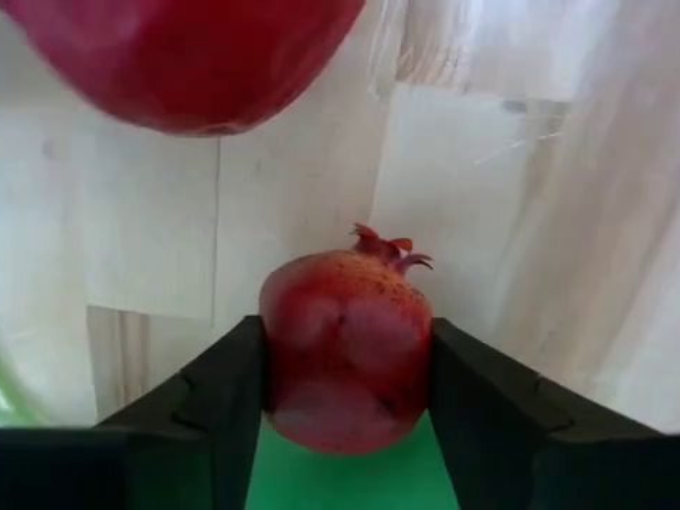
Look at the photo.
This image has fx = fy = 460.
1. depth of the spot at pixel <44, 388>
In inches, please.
6.3 in
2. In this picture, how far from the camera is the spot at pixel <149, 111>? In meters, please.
0.070 m
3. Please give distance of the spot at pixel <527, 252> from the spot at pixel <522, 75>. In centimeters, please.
4.8 cm
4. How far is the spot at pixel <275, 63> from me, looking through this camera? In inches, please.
2.8 in
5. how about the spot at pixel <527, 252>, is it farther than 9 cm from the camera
Yes
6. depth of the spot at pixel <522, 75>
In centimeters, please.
11.6 cm
